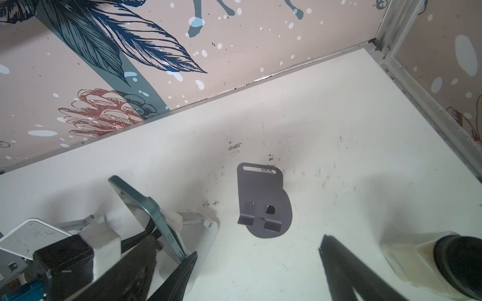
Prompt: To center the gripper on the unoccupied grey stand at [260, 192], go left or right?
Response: It's right for the unoccupied grey stand at [260, 192].

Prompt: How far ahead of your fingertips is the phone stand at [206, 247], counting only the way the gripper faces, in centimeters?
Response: Approx. 12.1 cm.

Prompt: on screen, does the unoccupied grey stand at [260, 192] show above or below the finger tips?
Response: The unoccupied grey stand at [260, 192] appears above the finger tips in the shot.

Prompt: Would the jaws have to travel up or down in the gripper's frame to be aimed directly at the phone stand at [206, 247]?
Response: In the gripper frame, pointing straight at the phone stand at [206, 247] requires the gripper to move down.

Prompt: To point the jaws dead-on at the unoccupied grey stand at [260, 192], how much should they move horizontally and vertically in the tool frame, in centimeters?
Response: It's 2.6 cm to the right and 5.8 cm down.

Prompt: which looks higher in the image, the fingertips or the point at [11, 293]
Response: In the image, the fingertips appear higher than the point at [11, 293].

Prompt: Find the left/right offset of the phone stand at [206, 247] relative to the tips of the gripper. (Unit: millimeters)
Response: It's 57 mm to the left.

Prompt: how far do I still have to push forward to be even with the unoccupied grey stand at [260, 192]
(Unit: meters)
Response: That'd be 0.111 m.

